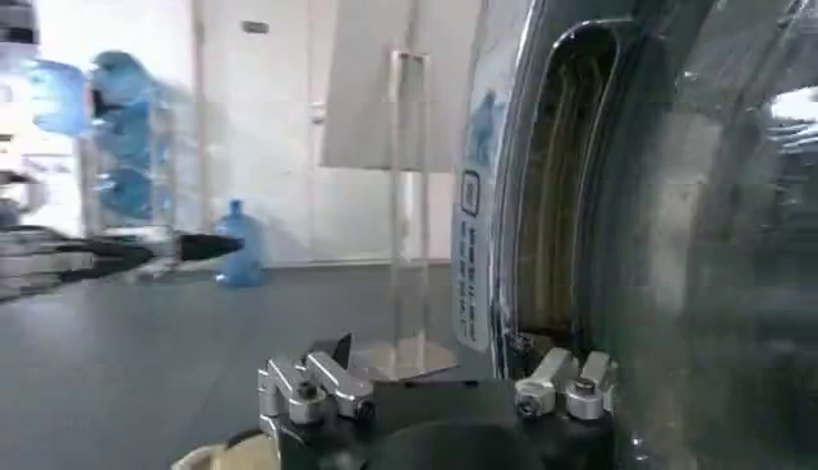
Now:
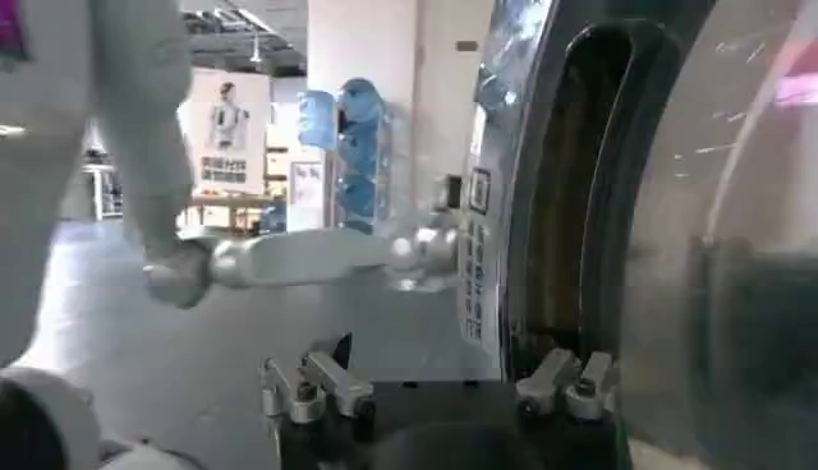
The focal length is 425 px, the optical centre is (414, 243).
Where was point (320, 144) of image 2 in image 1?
[67, 132]
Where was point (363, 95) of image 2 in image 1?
[126, 72]
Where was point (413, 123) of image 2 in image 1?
[199, 109]
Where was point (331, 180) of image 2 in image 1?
[88, 177]
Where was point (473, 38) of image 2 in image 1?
[261, 20]
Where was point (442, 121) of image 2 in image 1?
[235, 109]
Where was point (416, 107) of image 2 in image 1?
[200, 91]
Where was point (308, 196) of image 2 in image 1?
[56, 196]
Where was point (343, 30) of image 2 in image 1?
out of view
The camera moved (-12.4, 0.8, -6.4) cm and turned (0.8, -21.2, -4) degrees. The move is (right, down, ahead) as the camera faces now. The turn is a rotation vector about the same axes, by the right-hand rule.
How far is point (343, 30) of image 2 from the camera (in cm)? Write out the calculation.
Match in image 1: out of view, so can't triangulate
Estimated depth: about 154.5 cm
